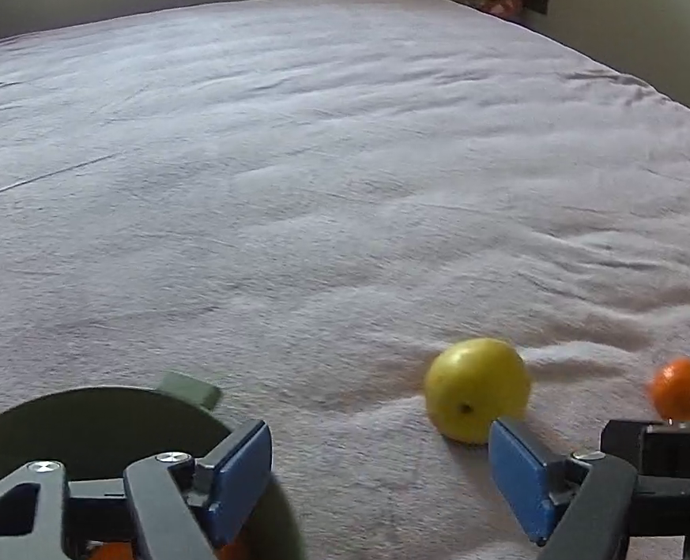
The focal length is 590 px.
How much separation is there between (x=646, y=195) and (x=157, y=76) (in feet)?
2.497

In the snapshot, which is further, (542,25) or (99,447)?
(542,25)

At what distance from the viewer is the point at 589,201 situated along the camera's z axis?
1.866 ft

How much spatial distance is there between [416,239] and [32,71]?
3.049 feet

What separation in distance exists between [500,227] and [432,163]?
0.143 metres

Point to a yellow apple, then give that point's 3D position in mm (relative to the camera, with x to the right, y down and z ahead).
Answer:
[477, 400], at (72, 65, 312)

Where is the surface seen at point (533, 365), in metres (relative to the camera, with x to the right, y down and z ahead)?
(0.126, 0.057, 0.379)

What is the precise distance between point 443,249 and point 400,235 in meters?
0.041

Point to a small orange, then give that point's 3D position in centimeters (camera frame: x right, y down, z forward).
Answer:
(683, 389), at (21.2, 6.9, 32.3)

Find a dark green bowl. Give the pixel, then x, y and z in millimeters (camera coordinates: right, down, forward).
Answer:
(5, 451), at (-170, 84, 250)

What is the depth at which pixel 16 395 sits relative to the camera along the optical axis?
358 mm

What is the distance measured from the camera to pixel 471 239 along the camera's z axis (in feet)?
1.649

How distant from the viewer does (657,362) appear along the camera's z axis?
380mm

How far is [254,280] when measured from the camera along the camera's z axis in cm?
46.2

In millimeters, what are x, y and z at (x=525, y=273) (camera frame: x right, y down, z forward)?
(145, -5, 462)

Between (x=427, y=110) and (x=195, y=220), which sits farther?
(x=427, y=110)

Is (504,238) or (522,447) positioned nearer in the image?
(522,447)

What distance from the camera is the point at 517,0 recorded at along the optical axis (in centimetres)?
227.1

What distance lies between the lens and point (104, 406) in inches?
10.43

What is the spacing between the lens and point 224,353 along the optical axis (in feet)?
1.298

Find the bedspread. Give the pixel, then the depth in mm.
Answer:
(298, 174), 608 mm
